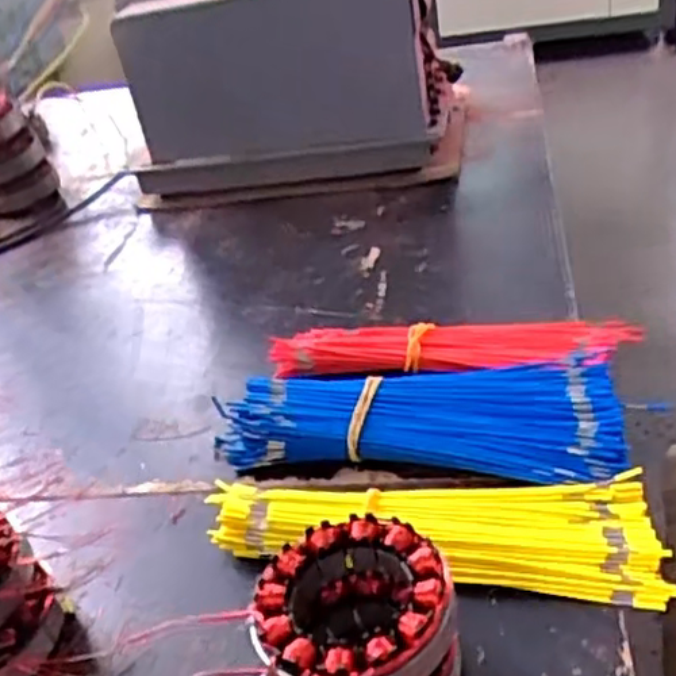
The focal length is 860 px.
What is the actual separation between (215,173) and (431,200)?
0.762 feet

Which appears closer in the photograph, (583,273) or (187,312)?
(187,312)

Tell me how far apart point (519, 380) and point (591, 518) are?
10.8 centimetres

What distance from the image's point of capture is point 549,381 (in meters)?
0.516

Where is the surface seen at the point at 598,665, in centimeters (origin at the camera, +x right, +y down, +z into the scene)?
(11.8, 14.9, 38.1)

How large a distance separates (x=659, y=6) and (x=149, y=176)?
2.160 m

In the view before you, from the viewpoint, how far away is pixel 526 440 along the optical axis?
48.7 centimetres

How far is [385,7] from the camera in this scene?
0.847m

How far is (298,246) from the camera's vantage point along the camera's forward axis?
798 millimetres

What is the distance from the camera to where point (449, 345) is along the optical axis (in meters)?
0.591

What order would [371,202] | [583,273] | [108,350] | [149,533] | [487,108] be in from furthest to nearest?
[583,273] > [487,108] > [371,202] > [108,350] > [149,533]

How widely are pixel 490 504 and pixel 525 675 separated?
96 millimetres

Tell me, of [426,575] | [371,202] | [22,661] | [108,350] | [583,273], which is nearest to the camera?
[426,575]

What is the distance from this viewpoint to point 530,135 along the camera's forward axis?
0.949m

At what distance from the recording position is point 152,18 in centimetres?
87.5

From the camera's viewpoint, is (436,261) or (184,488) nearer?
(184,488)

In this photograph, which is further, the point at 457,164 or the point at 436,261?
the point at 457,164

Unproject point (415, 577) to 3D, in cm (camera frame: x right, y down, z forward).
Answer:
(3.4, 10.5, 37.3)

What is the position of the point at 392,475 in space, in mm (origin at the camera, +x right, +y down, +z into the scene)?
(33, 83, 513)

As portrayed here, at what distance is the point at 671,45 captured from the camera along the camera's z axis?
2.602 metres

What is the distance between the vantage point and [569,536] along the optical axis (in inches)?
16.98

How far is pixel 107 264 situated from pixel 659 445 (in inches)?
34.27

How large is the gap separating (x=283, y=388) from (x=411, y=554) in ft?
0.627
